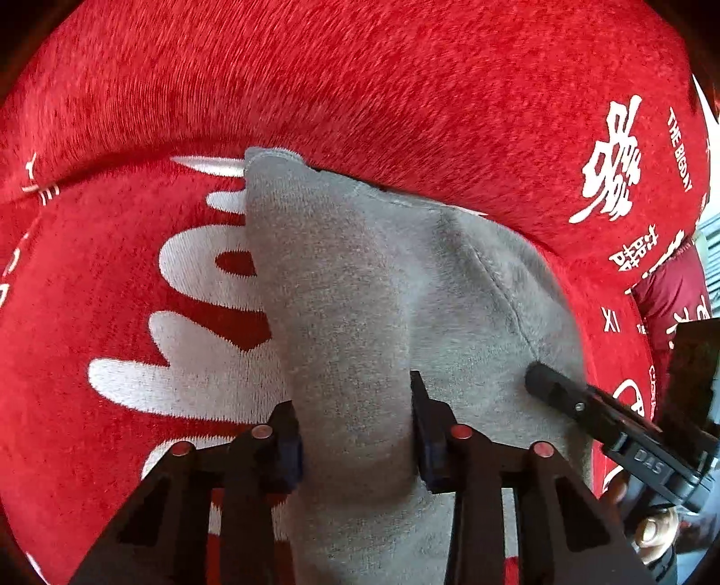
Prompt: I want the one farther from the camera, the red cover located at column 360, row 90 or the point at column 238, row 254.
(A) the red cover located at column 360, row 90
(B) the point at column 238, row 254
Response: (B) the point at column 238, row 254

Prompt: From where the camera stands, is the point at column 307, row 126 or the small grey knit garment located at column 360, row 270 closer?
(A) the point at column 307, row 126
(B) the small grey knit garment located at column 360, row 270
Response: (B) the small grey knit garment located at column 360, row 270

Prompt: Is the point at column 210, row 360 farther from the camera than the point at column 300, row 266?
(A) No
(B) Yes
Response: (B) Yes

